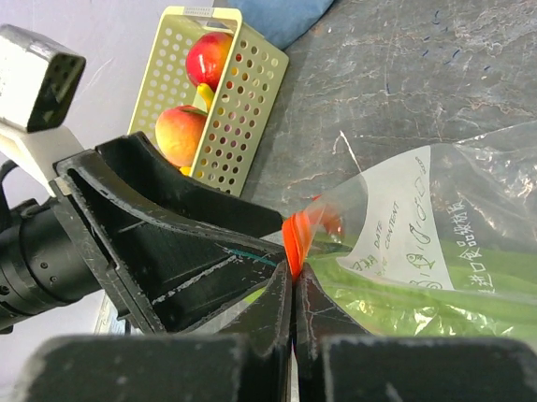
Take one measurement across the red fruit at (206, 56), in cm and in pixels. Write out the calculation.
Real size: about 6.7 cm
Endpoints: (197, 85), (215, 31)
Size in pixels = sqrt((215 - 197)^2 + (85 - 31)^2) = 57 px
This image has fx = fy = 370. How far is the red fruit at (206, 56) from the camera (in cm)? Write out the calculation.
Distance from the camera = focal length * real size / size in pixels = 370 * 6.7 / 57 = 43.5 cm
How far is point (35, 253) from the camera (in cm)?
19.1
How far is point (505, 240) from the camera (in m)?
0.266
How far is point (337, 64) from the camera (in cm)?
38.9
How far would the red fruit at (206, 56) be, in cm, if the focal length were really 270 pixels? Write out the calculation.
Distance from the camera = focal length * real size / size in pixels = 270 * 6.7 / 57 = 31.7 cm
